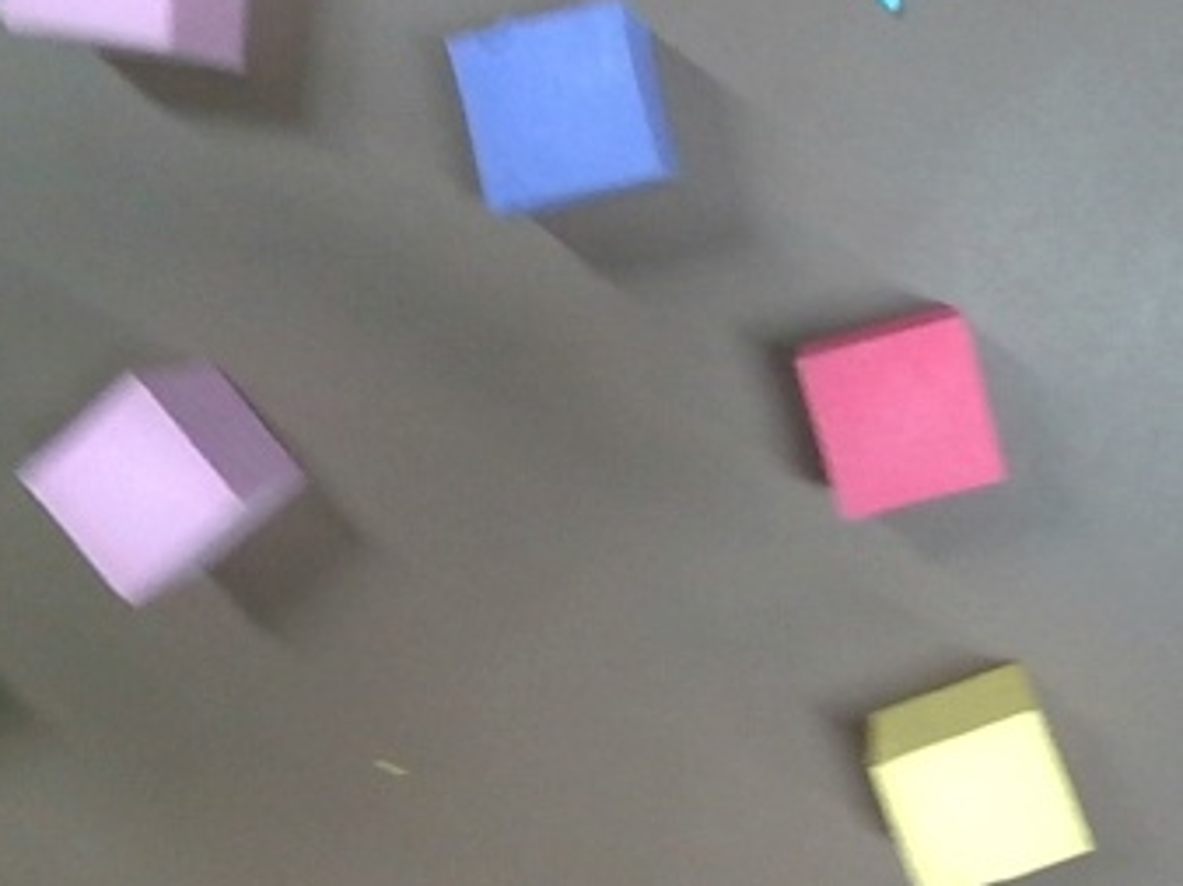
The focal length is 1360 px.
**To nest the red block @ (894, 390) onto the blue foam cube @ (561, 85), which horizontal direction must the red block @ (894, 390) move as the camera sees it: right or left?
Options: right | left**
left

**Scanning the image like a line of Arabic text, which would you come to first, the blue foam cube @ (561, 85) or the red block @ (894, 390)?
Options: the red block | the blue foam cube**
the red block

